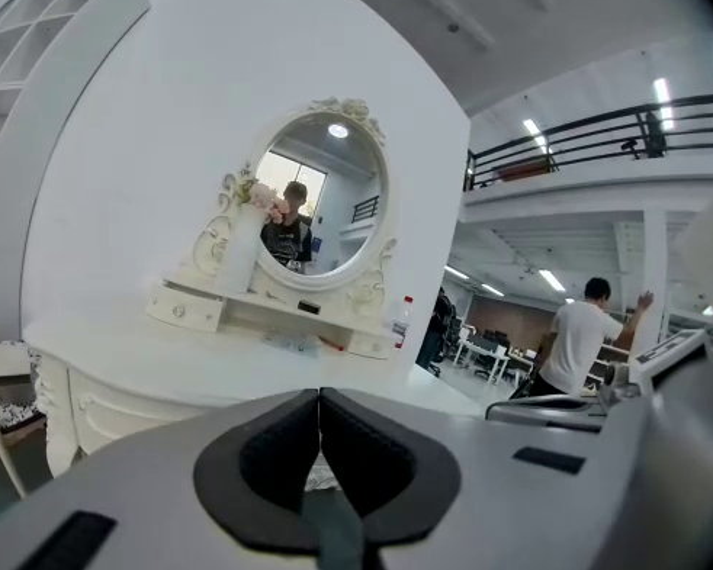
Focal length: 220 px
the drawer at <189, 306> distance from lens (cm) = 37.8
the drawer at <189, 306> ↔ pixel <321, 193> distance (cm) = 53.7
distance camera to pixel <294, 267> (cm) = 67.7
